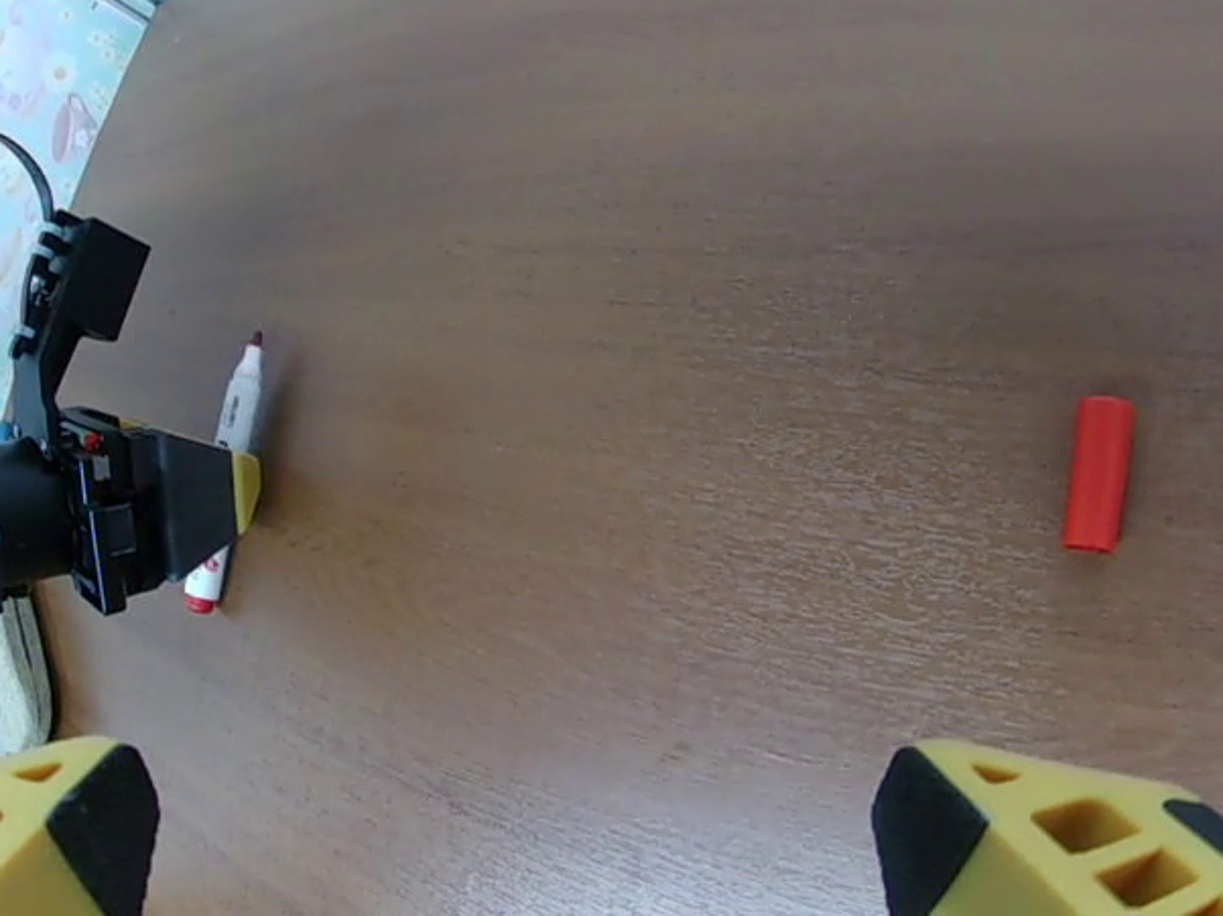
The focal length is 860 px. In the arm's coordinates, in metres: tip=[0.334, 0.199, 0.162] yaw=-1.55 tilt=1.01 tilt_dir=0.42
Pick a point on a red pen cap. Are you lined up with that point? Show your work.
Red pen cap: at (1100, 468)
Where the gripper would land, going straight down: (846, 727)
Error right in the image ≈ 0.077 m
Error up in the image ≈ 0.053 m
Image right, in the arm's axes = (cos(yaw), sin(yaw)) = (cos(-1.55), sin(-1.55)) = (0.021, -1.000)
Image up, in the arm's axes = (-sin(yaw), cos(yaw)) = (1.000, 0.021)
Move = error right · image right + error up · image up = 0.077 · (0.021, -1.000) + 0.053 · (1.000, 0.021) = (0.055, -0.076) m
Target = tip + move = (0.334, 0.199) + (0.055, -0.076) = (0.389, 0.123) m
Length of the move = √(0.055² + (-0.076)²) = 0.094 m
Lined up (within 0.02 m)? 0.094 ≥ 0.02, so no
